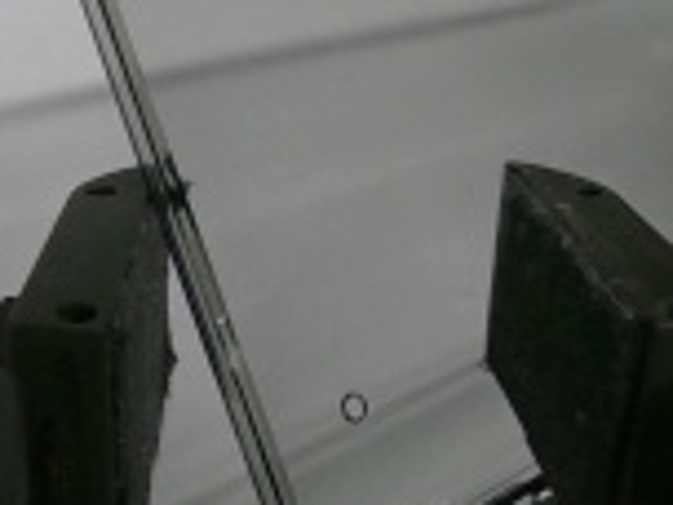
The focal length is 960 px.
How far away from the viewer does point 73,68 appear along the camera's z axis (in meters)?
0.163

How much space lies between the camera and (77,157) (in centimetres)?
15.5

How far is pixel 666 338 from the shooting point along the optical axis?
74 millimetres

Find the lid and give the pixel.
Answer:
(484, 50)

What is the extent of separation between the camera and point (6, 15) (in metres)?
0.162

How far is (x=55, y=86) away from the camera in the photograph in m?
0.160
